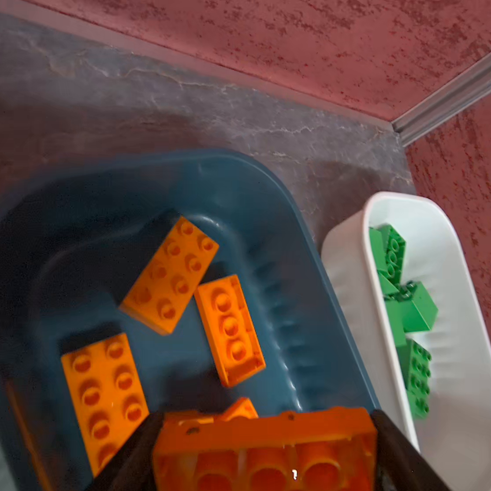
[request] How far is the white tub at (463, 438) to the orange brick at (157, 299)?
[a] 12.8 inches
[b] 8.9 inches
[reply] [a]
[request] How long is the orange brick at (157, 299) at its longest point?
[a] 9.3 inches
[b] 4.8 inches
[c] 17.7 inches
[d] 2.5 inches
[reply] [d]
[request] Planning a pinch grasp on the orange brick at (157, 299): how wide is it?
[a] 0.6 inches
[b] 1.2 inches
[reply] [b]
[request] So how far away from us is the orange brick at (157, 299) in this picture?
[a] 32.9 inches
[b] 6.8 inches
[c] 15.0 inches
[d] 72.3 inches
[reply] [b]
